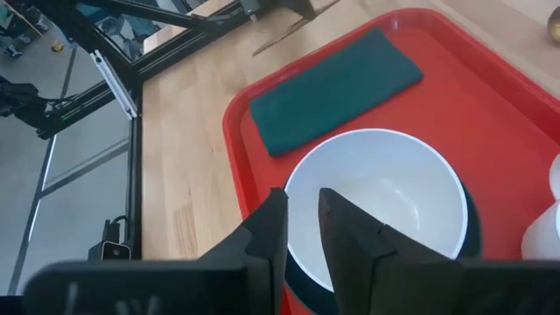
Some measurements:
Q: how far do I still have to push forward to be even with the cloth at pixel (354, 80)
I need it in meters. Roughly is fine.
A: ~0.33 m.
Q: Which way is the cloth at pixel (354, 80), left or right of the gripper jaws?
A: Right.
